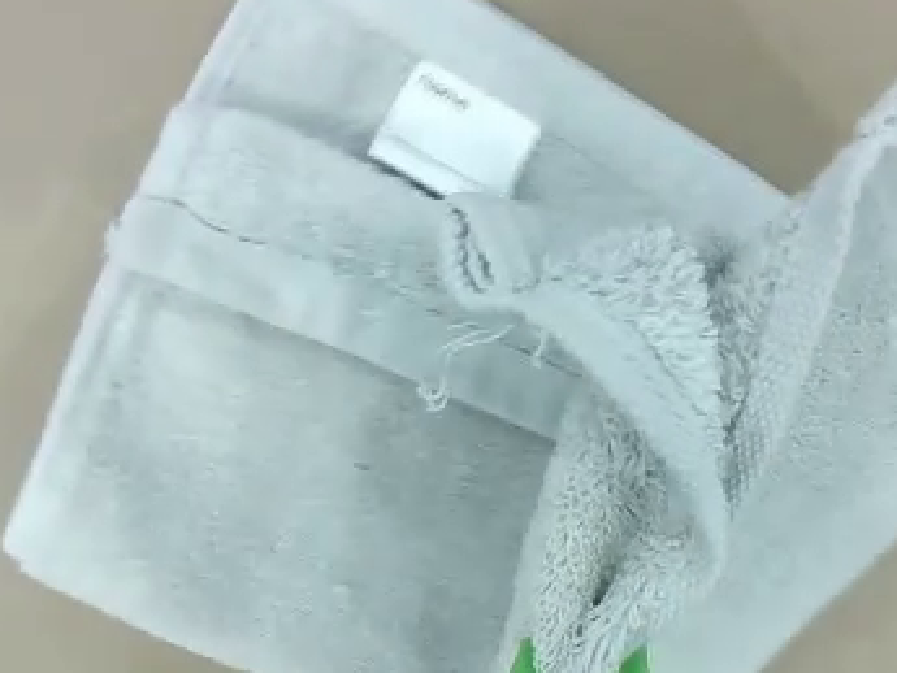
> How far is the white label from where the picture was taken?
About 20 cm
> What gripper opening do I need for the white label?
About 3 cm
